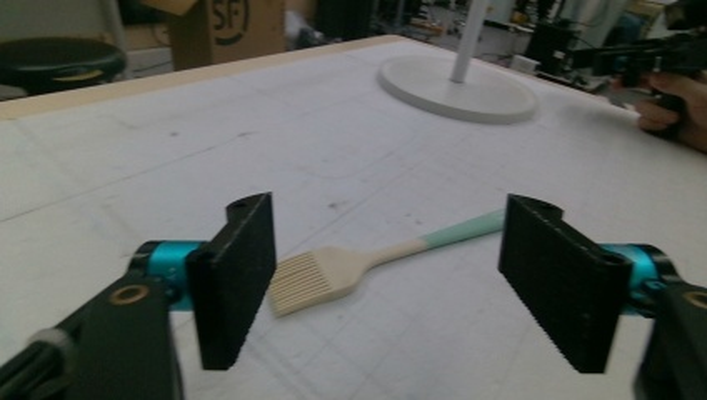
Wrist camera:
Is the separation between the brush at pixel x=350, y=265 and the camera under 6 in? no
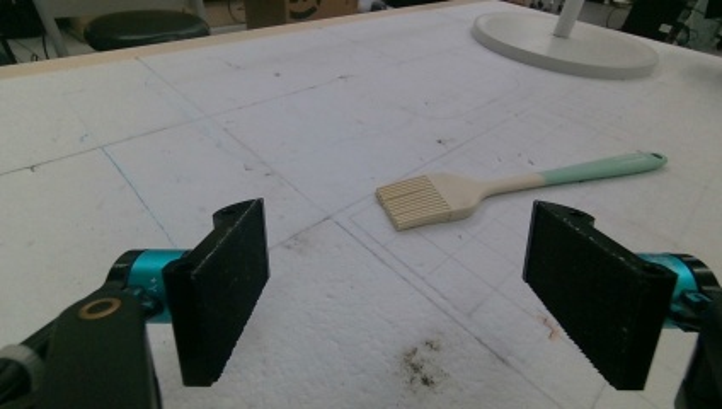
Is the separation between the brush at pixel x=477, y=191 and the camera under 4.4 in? no
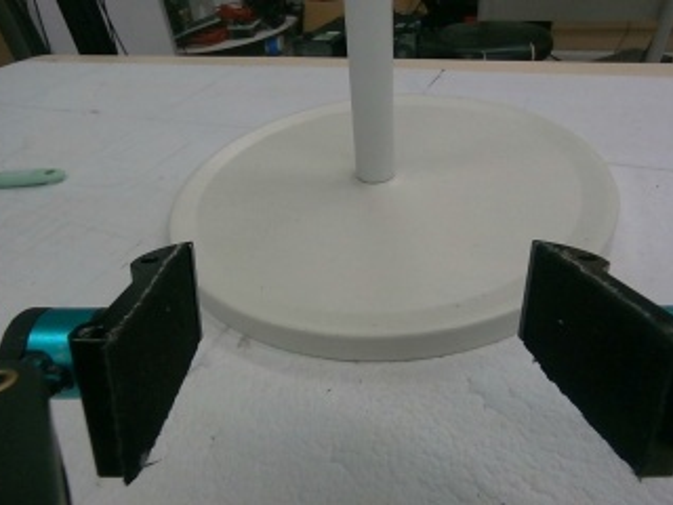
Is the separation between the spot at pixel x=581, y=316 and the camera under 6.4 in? yes
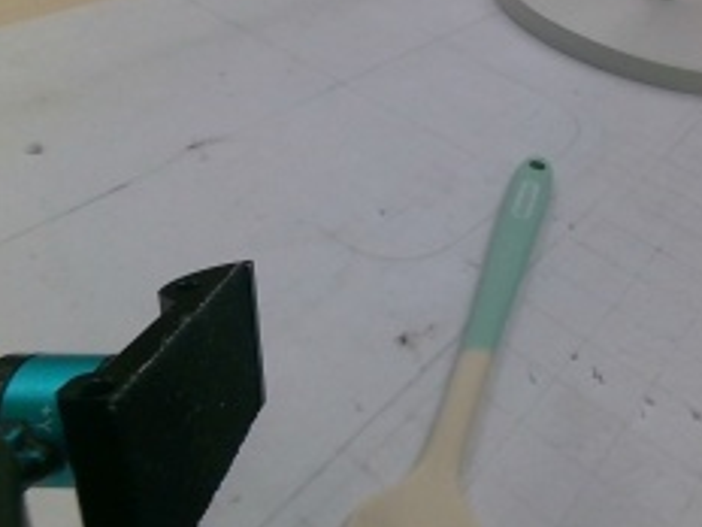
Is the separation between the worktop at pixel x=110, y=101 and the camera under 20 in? yes
